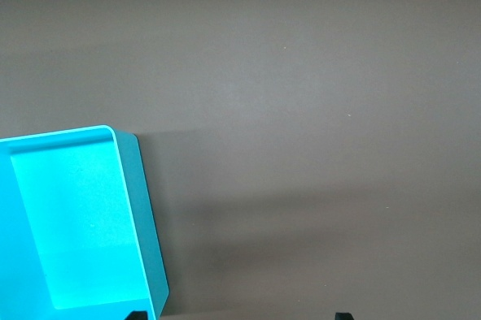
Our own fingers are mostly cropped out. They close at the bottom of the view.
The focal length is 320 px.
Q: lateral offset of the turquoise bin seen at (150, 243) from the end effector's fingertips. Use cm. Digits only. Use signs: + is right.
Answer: -17.6
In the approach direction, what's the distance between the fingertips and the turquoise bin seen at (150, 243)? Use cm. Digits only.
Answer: 35.6
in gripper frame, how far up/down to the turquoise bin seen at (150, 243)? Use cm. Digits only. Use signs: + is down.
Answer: 4.4
